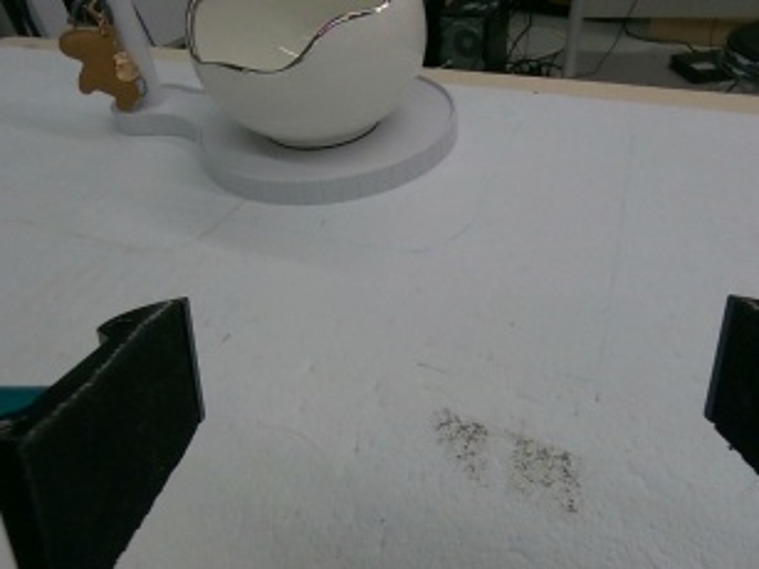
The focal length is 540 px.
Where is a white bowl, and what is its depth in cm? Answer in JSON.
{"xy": [305, 63], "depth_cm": 25.7}
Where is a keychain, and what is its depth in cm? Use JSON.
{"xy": [110, 75], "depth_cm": 35.9}
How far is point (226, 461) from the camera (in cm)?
18.5
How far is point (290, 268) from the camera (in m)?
0.260
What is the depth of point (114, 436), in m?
0.067
